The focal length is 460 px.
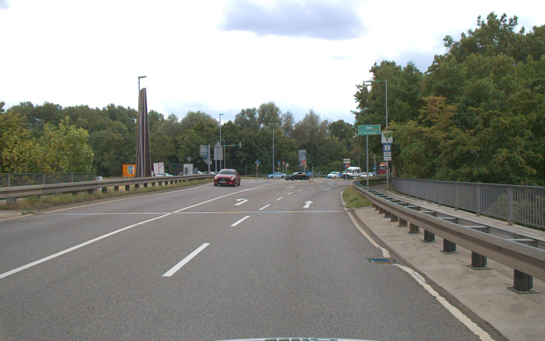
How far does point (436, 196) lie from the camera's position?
19.7 metres

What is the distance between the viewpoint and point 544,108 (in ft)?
91.2

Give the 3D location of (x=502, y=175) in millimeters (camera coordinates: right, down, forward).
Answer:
(12131, 377, 24667)

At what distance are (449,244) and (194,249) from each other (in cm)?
463

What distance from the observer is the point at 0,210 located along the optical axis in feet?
45.4

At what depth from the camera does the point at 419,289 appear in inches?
240

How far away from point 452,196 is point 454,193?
0.25 meters

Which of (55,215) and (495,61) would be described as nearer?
(55,215)

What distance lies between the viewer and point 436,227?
315 inches

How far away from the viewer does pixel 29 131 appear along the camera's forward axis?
1086 inches

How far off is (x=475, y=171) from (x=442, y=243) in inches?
648

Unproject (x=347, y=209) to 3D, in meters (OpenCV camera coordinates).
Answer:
(2.89, 1.65, 18.81)

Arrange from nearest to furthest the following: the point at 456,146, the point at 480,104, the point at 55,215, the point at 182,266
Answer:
the point at 182,266
the point at 55,215
the point at 456,146
the point at 480,104

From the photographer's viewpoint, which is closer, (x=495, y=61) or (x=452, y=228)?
(x=452, y=228)

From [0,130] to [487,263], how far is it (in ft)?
86.8

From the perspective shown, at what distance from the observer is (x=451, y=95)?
32.6 metres

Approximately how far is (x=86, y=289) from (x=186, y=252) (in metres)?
2.76

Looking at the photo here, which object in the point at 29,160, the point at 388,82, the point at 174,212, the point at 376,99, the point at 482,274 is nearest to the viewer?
the point at 482,274

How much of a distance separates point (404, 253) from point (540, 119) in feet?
74.9

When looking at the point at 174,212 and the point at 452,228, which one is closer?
the point at 452,228

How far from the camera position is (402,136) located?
102 feet

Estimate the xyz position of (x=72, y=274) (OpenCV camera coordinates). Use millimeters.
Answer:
(-2859, 1426, 6404)

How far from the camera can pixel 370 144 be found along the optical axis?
40192 millimetres
